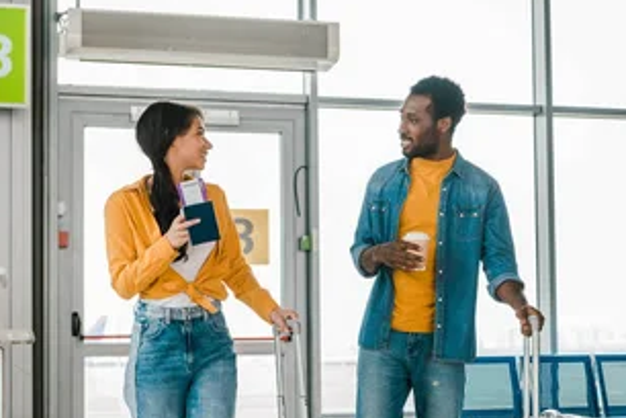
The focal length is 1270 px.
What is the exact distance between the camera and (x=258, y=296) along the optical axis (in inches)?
146

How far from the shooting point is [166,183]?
3.63m

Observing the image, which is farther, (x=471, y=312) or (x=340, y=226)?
(x=340, y=226)

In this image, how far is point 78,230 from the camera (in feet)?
24.6

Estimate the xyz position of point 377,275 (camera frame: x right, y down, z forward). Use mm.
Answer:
(198, 204, 3898)

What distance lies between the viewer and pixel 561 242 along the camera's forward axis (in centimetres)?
816

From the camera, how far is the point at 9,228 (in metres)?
7.23

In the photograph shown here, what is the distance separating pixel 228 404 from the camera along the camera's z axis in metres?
3.54

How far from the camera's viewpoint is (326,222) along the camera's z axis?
25.6ft

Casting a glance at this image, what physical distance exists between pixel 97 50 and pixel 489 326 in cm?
290

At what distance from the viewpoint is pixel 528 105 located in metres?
8.19

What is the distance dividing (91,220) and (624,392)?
11.1 ft

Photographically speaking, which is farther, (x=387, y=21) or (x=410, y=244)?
(x=387, y=21)

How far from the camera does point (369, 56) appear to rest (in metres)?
8.03

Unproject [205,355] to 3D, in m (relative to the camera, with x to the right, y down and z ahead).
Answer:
(-0.30, 0.40, 3.53)

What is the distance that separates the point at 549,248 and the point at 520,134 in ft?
2.54

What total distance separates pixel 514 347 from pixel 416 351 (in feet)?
14.0

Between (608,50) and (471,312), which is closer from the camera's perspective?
(471,312)

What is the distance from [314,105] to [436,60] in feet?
2.96

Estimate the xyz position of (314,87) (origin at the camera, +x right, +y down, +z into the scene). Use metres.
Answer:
(0.01, -0.74, 7.84)

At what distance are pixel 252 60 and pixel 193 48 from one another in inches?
14.0
